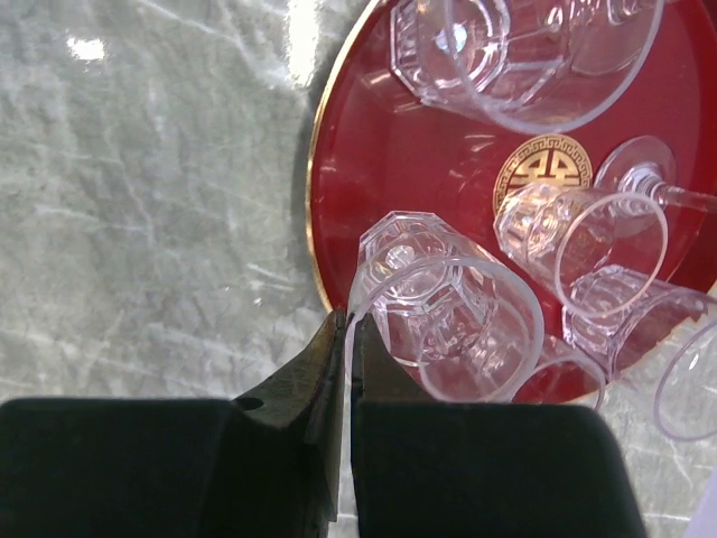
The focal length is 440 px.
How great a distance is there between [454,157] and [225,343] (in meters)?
0.170

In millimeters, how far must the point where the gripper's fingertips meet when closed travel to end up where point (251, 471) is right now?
108

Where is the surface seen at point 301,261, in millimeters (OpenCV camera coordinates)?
(-37, -3, 252)

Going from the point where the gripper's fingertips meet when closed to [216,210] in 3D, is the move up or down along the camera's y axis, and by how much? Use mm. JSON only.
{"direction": "up", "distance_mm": 48}

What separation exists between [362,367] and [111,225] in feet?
0.600

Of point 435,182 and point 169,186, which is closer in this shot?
point 169,186

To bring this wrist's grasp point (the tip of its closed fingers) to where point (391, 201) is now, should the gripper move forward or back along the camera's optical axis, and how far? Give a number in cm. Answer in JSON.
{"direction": "forward", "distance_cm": 9.9}

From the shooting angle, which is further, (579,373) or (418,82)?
(579,373)

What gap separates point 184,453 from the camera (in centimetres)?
3.2

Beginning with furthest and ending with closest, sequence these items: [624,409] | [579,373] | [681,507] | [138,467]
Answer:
1. [681,507]
2. [624,409]
3. [579,373]
4. [138,467]

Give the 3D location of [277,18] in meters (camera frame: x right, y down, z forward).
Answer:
(-0.042, -0.117, 0.207)

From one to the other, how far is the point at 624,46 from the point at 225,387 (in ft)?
0.991

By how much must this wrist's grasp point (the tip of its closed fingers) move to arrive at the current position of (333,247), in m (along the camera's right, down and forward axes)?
(-0.014, -0.029, 0.099)

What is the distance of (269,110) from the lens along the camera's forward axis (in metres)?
0.220

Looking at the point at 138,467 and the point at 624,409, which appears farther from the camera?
the point at 624,409

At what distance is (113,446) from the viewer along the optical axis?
0.032 metres

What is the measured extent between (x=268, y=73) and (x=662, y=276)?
1.001ft

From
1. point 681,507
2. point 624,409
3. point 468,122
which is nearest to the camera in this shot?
point 468,122

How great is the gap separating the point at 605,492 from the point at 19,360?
0.935ft

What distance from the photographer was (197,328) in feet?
0.819

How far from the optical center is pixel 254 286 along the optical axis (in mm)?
249

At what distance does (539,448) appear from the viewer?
0.104 feet

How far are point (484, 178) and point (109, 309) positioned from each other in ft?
0.724

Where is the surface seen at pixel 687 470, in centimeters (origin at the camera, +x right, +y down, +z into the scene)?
(31.4, 20.0, 42.8)

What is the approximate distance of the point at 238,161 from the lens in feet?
0.736

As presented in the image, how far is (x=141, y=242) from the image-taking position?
226 millimetres

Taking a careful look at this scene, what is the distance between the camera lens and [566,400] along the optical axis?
31.0cm
